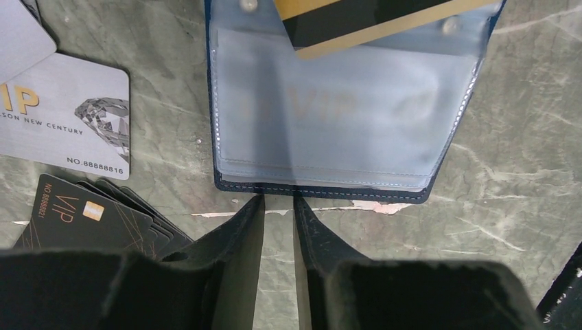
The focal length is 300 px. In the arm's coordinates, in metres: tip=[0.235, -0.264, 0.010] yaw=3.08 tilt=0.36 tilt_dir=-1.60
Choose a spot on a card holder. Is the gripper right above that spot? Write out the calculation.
Card holder: at (336, 124)
Where the gripper would land: (278, 199)
Error right in the image ≈ 0.024 m
Error up in the image ≈ 0.046 m
Image right, in the arm's axes = (cos(yaw), sin(yaw)) = (cos(3.08), sin(3.08)) = (-0.998, 0.062)
Image up, in the arm's axes = (-sin(yaw), cos(yaw)) = (-0.062, -0.998)
Move = error right × image right + error up × image up = 0.024 × (-0.998, 0.062) + 0.046 × (-0.062, -0.998) = (-0.027, -0.044) m
Target = tip + move = (0.235, -0.264) + (-0.027, -0.044) = (0.208, -0.308) m
Distance to move = √((-0.027)² + (-0.044)²) = 0.052 m
Lined up (within 0.02 m)? 0.052 ≥ 0.02, so no
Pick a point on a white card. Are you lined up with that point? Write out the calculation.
White card: at (65, 99)
Where the gripper would land: (278, 199)
Error right in the image ≈ -0.087 m
Error up in the image ≈ 0.053 m
Image right, in the arm's axes = (cos(yaw), sin(yaw)) = (cos(3.08), sin(3.08)) = (-0.998, 0.062)
Image up, in the arm's axes = (-sin(yaw), cos(yaw)) = (-0.062, -0.998)
Move = error right × image right + error up × image up = -0.087 × (-0.998, 0.062) + 0.053 × (-0.062, -0.998) = (0.084, -0.058) m
Target = tip + move = (0.235, -0.264) + (0.084, -0.058) = (0.319, -0.322) m
Distance to move = √(0.084² + (-0.058)²) = 0.102 m
Lined up (within 0.02 m)? 0.102 ≥ 0.02, so no
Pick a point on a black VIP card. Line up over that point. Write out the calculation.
Black VIP card: at (77, 219)
Where the gripper would land: (278, 199)
Error right in the image ≈ -0.103 m
Error up in the image ≈ -0.011 m
Image right, in the arm's axes = (cos(yaw), sin(yaw)) = (cos(3.08), sin(3.08)) = (-0.998, 0.062)
Image up, in the arm's axes = (-sin(yaw), cos(yaw)) = (-0.062, -0.998)
Move = error right × image right + error up × image up = -0.103 × (-0.998, 0.062) + (-0.011) × (-0.062, -0.998) = (0.103, 0.005) m
Target = tip + move = (0.235, -0.264) + (0.103, 0.005) = (0.338, -0.259) m
Distance to move = √(0.103² + 0.005²) = 0.103 m
Already lined up (within 0.02 m)? 0.103 ≥ 0.02, so no
